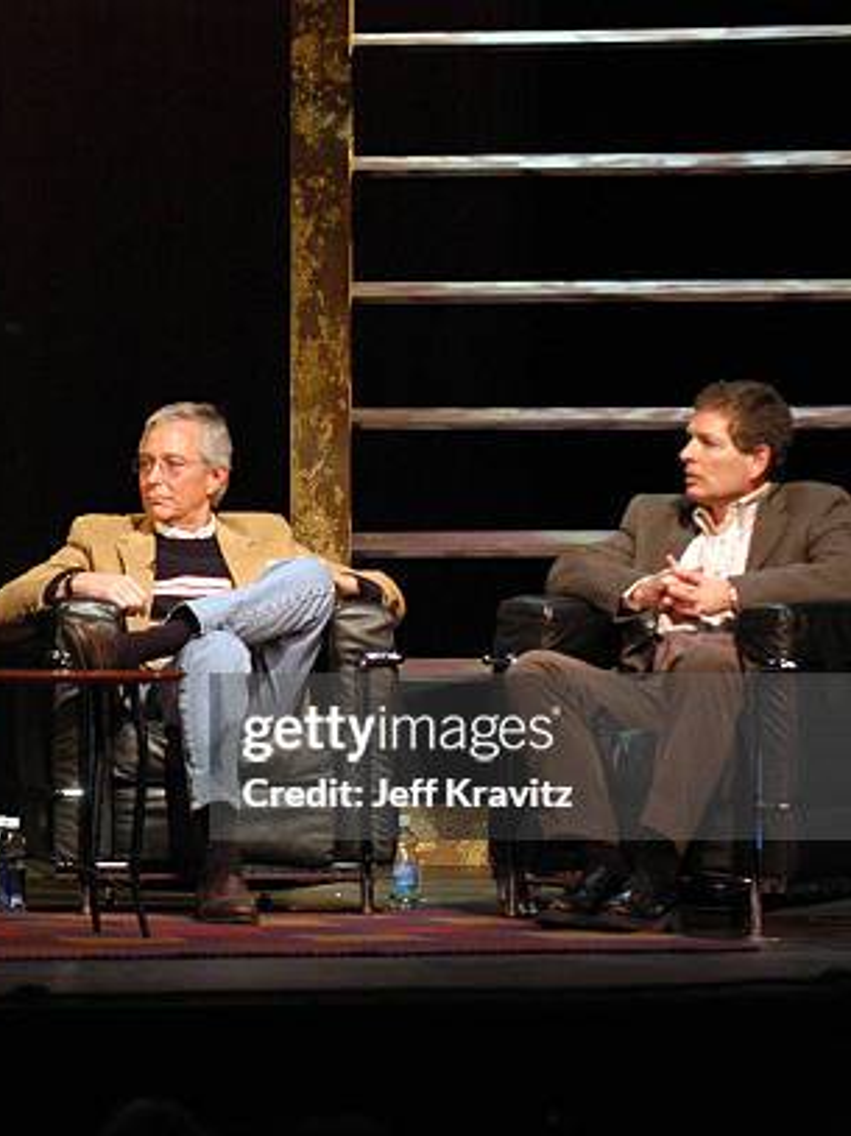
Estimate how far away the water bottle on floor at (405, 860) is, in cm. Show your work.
Opposite edges: (406, 811), (405, 909)
Real size ≈ 20.8 cm
Size in the image = √((406 − 405)² + (909 − 811)²) = 98 px
Focal length ≈ 5690 px
Distance from the camera = focal length × real size / size in the image = 5690 × 20.8 / 98 = 1207.7 cm
